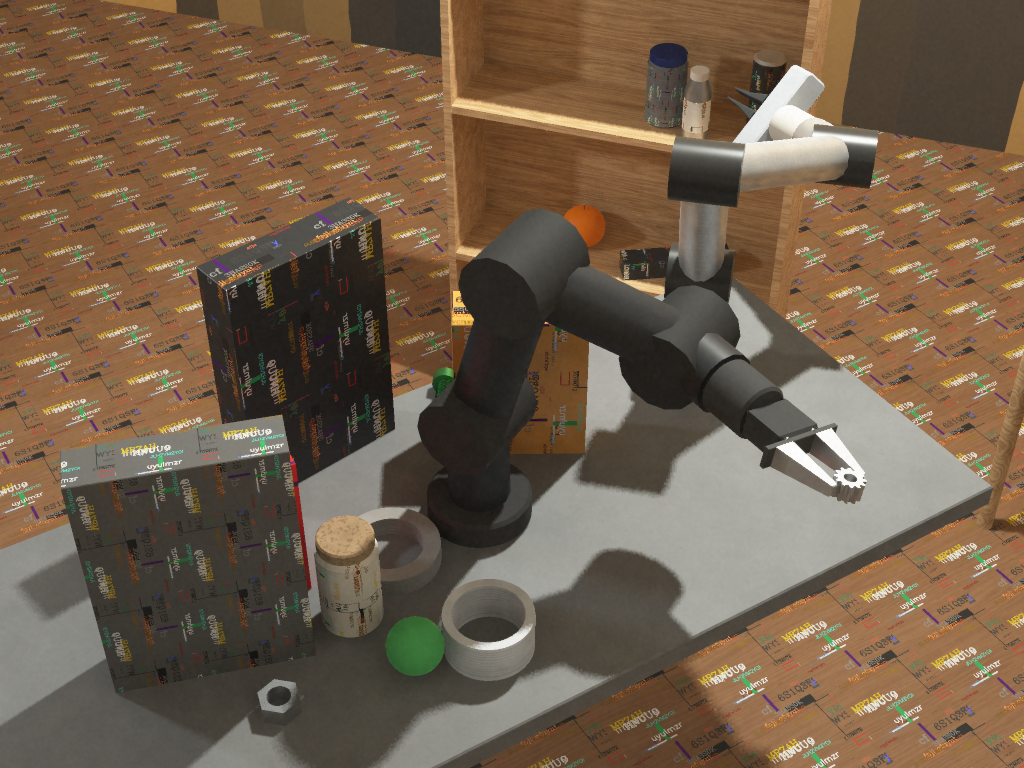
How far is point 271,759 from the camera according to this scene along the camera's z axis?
145.4 centimetres

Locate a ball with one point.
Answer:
(415,646)

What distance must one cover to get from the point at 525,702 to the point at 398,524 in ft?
0.896

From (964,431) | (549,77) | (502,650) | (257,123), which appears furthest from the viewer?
(257,123)

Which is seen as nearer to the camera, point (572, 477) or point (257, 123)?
point (572, 477)

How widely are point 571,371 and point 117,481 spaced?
563 millimetres

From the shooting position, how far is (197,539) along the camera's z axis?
55.49 inches

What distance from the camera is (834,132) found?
1.810m

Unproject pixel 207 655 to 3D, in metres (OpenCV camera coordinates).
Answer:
(-0.306, 0.273, 1.512)

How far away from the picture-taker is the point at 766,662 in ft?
7.938

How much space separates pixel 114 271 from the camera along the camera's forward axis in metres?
3.245

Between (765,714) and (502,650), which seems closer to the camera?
(502,650)

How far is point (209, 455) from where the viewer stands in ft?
4.479

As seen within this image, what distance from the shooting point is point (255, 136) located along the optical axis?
12.059 ft

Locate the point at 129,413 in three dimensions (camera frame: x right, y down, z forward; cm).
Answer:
(-73.4, 5.7, 288.9)

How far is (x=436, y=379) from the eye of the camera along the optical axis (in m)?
1.856

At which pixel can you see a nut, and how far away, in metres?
(275, 694), 1.503 metres

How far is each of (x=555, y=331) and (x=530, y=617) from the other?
328 mm

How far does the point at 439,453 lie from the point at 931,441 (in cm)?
61.1
